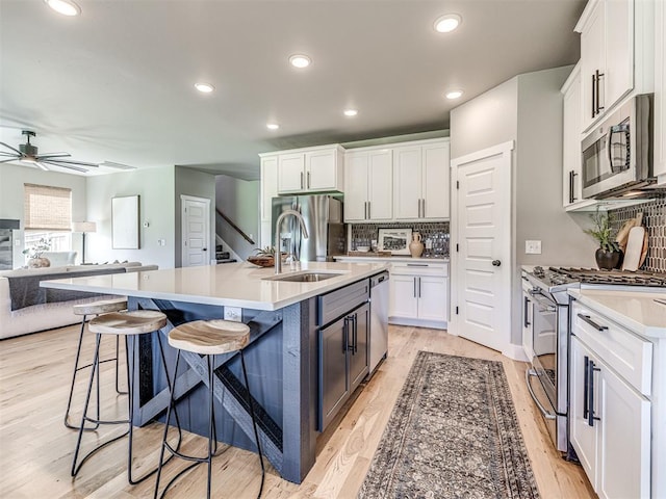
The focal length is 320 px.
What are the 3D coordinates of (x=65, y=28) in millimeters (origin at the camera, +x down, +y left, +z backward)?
(-1617, 1959, -2369)

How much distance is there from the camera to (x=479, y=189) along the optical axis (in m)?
3.46

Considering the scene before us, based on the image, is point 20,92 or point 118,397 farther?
point 20,92

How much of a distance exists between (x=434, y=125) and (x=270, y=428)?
165 inches

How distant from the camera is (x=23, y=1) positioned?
210 centimetres

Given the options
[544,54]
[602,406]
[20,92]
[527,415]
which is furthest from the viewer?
[20,92]

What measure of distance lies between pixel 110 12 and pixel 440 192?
143 inches

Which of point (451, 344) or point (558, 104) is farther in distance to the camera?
point (451, 344)

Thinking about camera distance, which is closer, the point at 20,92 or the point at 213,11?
the point at 213,11

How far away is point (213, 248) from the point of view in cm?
765

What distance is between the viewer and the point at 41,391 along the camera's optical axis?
238 centimetres

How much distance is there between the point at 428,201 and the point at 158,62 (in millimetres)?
3274

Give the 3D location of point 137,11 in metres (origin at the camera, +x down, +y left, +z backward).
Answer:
(-1.62, 1.33, -2.20)

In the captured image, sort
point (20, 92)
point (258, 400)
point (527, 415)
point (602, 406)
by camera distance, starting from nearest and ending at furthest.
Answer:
point (602, 406) → point (258, 400) → point (527, 415) → point (20, 92)

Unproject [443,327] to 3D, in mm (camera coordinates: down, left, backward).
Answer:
(985, -1389, -4062)

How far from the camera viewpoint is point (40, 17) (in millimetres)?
2248

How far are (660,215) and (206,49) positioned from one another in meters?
3.44

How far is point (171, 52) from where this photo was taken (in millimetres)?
2682

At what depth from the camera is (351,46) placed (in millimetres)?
2613

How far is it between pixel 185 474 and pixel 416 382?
171 cm

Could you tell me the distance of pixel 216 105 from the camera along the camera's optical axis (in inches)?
149

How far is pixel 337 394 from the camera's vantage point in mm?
1860

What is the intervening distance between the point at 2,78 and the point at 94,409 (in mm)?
3299
